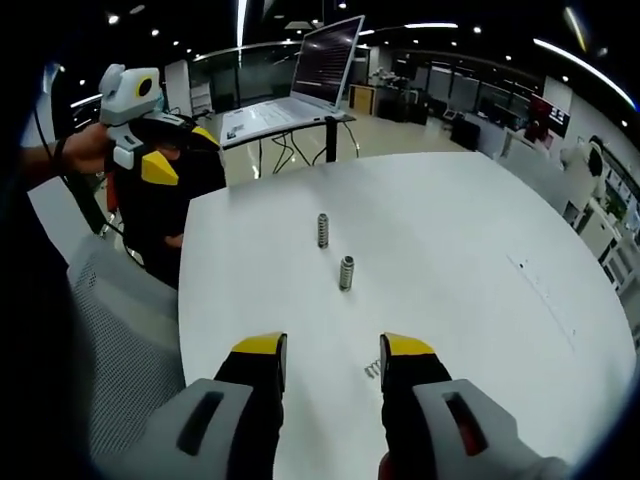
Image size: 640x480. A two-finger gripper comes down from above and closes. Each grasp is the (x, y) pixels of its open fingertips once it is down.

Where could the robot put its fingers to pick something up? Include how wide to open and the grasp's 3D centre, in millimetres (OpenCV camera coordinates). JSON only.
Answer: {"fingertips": [[329, 273], [362, 278]], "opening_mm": 40, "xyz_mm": [21, 38, 253]}

